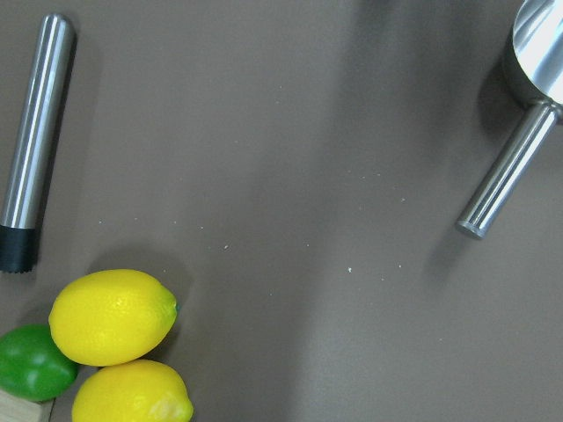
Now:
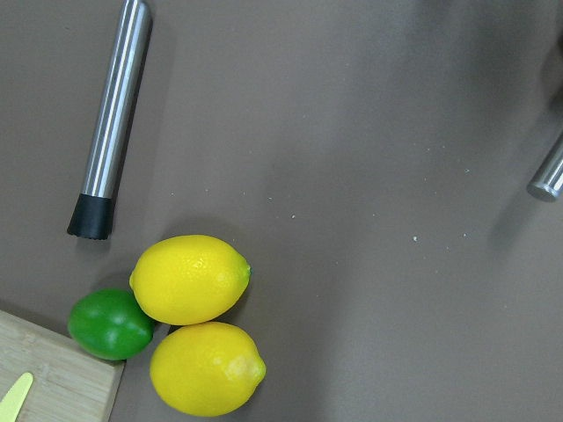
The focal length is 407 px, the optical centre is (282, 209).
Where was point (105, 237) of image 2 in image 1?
[28, 269]
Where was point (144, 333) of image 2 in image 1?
[67, 373]
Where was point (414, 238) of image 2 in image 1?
[349, 269]
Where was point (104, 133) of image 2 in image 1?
[23, 160]
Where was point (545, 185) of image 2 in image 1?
[471, 225]
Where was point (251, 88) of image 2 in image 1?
[181, 111]
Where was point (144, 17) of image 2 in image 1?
[66, 34]
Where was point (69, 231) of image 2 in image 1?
out of view
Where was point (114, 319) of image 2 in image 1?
[34, 359]
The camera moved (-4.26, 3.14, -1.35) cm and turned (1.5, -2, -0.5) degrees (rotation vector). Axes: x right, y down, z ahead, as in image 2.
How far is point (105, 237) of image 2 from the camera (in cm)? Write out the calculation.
In image 1: (28, 269)
Lens distortion: small
Without the rotation = (28, 269) rotated by (-1.5, 2, 0.5) degrees = (46, 276)
Parallax in x = 46 - 105 = -59 px
Pixels from centre = 46 - 282 = -236 px
Depth = (focal length × move right - pixels from centre × move ahead) / parallax = (407 × (-4.26) - (-236) × (-1.35)) / (-59) = (-1733.82 - 318.6) / (-59) = -2052.42 / (-59) = 34.8 cm
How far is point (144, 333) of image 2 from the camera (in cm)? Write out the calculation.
In image 1: (67, 373)
Lens distortion: small
Without the rotation = (67, 373) rotated by (-1.5, 2, 0.5) degrees = (81, 381)
Parallax in x = 81 - 144 = -63 px
Pixels from centre = 81 - 282 = -201 px
Depth = (focal length × move right - pixels from centre × move ahead) / parallax = (407 × (-4.26) - (-201) × (-1.35)) / (-63) = (-1733.82 - 271.35) / (-63) = -2005.17 / (-63) = 31.8 cm
